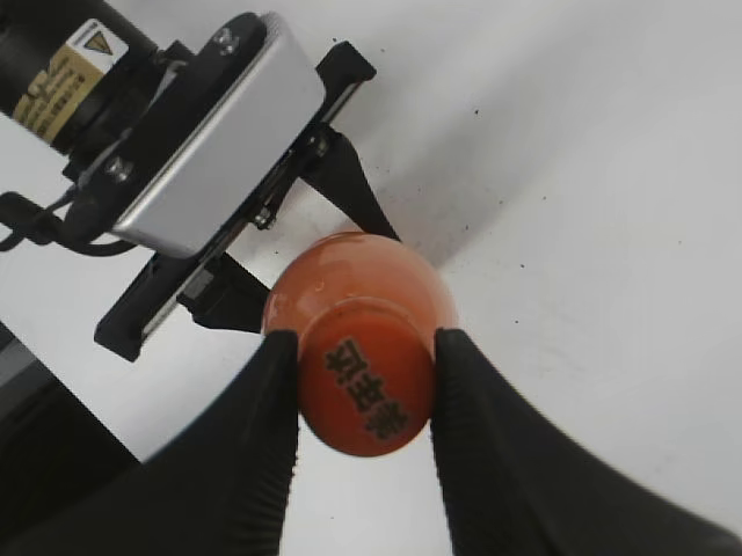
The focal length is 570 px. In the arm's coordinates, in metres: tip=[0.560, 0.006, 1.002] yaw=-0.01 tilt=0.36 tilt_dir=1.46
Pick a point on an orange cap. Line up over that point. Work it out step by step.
Orange cap: pixel (369, 393)
Going straight down, the gripper lands at: (368, 376)
Gap right in the image ~ 0.000 m
Gap up in the image ~ -0.001 m
Image right, in the arm's axes = (cos(yaw), sin(yaw)) = (cos(-0.01), sin(-0.01)) = (1.000, -0.010)
Image up, in the arm's axes = (-sin(yaw), cos(yaw)) = (0.010, 1.000)
Move = gap right * image right + gap up * image up = 0.000 * (1.000, -0.010) + (-0.001) * (0.010, 1.000) = (0.000, -0.001) m
New position = tip + move = (0.560, 0.006) + (0.000, -0.001) = (0.560, 0.005) m
Length of the move = sqrt(0.000**2 + (-0.001)**2) = 0.001 m
Lined up to begin with (within 0.02 m)? 0.001 < 0.02, so yes
